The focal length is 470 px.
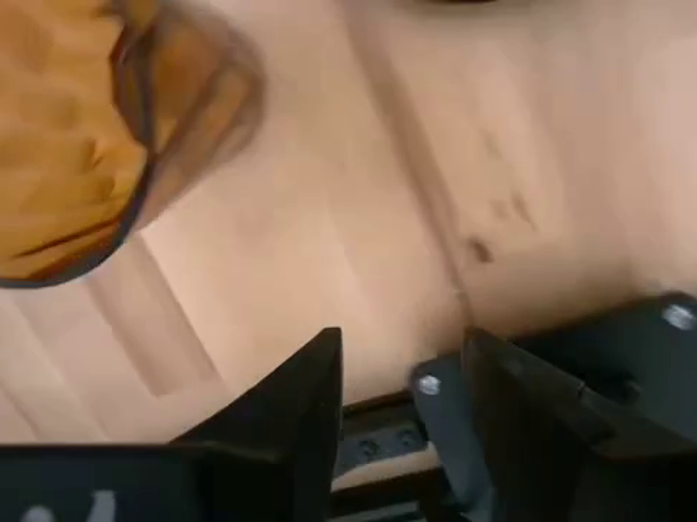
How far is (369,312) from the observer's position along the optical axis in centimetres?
22.1

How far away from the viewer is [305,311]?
0.226 m

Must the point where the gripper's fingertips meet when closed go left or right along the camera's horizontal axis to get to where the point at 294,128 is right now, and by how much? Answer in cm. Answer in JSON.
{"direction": "left", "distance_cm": 3.7}

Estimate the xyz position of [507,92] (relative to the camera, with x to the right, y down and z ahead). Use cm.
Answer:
(6.1, -6.5, 17.9)

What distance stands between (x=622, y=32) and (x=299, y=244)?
0.150 m

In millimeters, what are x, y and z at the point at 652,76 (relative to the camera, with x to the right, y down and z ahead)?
(113, -69, 169)

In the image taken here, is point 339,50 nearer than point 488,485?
Yes

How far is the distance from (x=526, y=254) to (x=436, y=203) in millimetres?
45

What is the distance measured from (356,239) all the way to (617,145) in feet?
0.367

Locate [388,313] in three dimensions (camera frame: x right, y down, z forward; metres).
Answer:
(0.019, 0.025, 0.220)

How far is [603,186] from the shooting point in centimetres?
18.5

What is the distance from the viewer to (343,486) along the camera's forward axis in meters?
0.246

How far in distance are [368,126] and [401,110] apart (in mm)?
15

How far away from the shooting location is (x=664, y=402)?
0.190 meters

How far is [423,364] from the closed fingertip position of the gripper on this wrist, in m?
0.103

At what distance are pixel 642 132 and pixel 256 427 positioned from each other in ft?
0.605

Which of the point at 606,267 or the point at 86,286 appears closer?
the point at 606,267

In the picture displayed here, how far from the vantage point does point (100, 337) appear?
250 millimetres

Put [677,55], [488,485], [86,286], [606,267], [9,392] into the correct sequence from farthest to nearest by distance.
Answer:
[9,392], [86,286], [488,485], [606,267], [677,55]

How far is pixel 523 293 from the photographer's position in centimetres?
20.6

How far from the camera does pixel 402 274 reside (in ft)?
0.695

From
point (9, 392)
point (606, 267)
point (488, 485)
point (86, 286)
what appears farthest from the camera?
point (9, 392)

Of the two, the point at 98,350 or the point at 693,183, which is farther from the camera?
the point at 98,350

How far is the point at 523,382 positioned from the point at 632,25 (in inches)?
6.16

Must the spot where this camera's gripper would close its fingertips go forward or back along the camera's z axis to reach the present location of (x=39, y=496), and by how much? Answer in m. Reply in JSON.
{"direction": "back", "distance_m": 0.073}

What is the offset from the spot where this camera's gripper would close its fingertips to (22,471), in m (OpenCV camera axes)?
(-0.038, -0.004, -0.074)

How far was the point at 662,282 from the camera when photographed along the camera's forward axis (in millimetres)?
194
